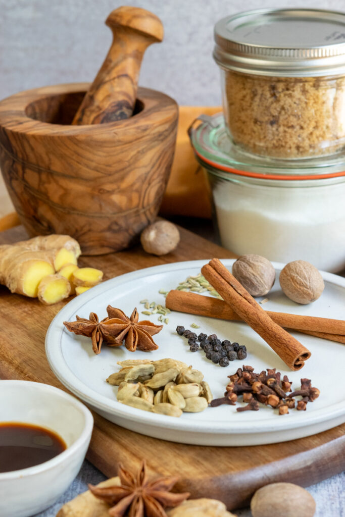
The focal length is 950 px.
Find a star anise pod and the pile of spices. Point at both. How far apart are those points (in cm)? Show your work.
Star anise pod: at (93, 330), depth ~ 53.6 cm
Pile of spices: at (266, 391), depth ~ 49.2 cm
Gap in the image plane ~ 9.8 cm
Depth gap = 53.6 - 49.2 = 4.4 cm
Straight-line distance = sqrt(gap in the image plane**2 + depth gap**2) = sqrt(9.8**2 + 4.4**2) = 10.7 cm
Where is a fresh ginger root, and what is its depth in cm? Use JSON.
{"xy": [52, 243], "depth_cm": 62.9}
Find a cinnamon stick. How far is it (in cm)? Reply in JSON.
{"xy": [255, 315], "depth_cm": 54.5}
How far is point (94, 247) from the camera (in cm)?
65.9
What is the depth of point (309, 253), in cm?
63.6
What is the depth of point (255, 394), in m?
0.494
